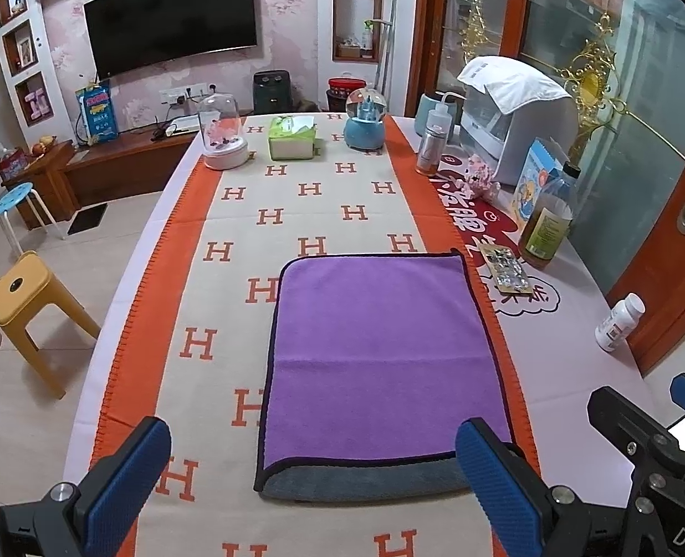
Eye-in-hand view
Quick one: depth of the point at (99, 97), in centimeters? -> It's about 165.0 cm away.
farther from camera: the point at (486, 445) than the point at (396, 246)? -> No.
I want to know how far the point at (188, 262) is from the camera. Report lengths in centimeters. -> The point at (188, 262) sits about 50.0 cm away.
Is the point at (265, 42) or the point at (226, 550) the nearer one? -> The point at (226, 550), by the look of it.
